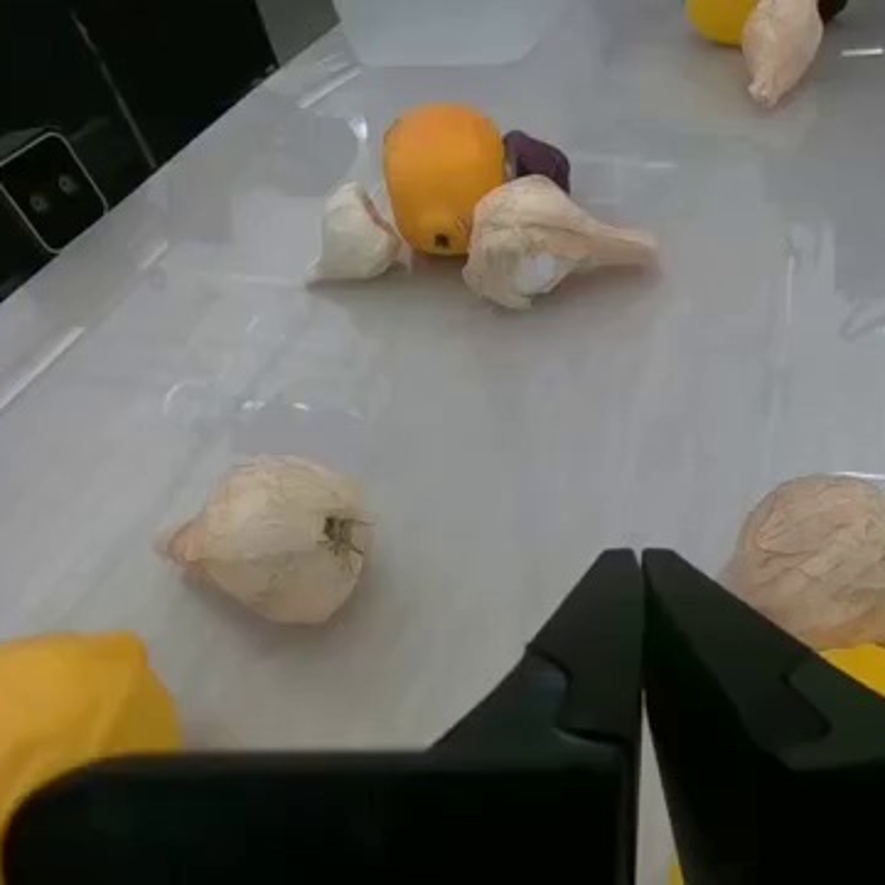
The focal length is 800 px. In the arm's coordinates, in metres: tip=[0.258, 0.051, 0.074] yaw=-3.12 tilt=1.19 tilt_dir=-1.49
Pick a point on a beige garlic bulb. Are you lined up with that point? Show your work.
Beige garlic bulb: at (765, 50)
Going straight down, the gripper lands at: (667, 809)
Error right in the picture ≈ 0.080 m
Error up in the picture ≈ 0.332 m
Picture right, in the arm's axes = (cos(yaw), sin(yaw)) = (cos(-3.12), sin(-3.12)) = (-1.000, -0.022)
Picture up, in the arm's axes = (-sin(yaw), cos(yaw)) = (0.022, -1.000)
Move = error right × picture right + error up × picture up = 0.080 × (-1.000, -0.022) + 0.332 × (0.022, -1.000) = (-0.073, -0.334) m
New position = tip + move = (0.258, 0.051) + (-0.073, -0.334) = (0.185, -0.283) m
Distance to move = √((-0.073)² + (-0.334)²) = 0.342 m
Lined up (within 0.02 m)? 0.342 ≥ 0.02, so no
